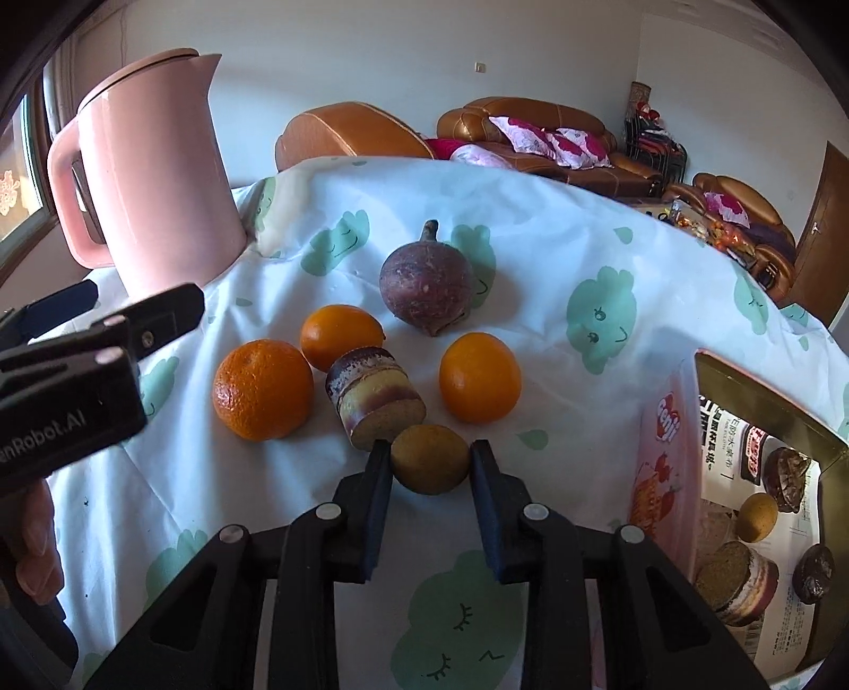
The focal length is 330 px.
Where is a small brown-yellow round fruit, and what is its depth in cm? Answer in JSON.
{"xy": [431, 470], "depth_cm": 10.5}
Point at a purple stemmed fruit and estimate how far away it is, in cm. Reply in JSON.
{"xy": [427, 290], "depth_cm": 15.6}
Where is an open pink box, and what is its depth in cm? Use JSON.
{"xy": [666, 425], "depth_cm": 11.3}
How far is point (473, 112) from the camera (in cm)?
183.4
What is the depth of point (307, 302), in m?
0.190
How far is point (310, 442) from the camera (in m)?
0.135
